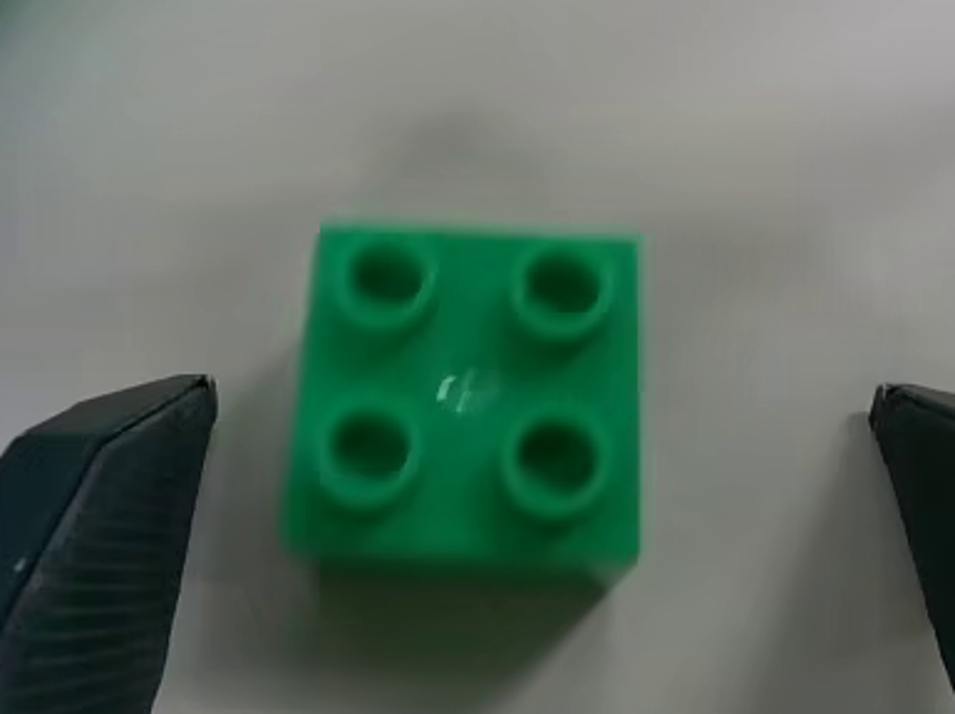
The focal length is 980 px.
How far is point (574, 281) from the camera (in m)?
0.097
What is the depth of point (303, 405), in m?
0.091
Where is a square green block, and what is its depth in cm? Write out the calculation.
Position in the image: (465, 440)
Opposite edges: (460, 573), (473, 231)
Apparent span = √((473 − 460)² + (573 − 231)²) = 342 px
Actual span ≈ 3.3 cm
Distance from the camera = focal length × actual span ÷ apparent span = 980 × 3.3 ÷ 342 = 9.5 cm
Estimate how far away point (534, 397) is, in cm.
9.3
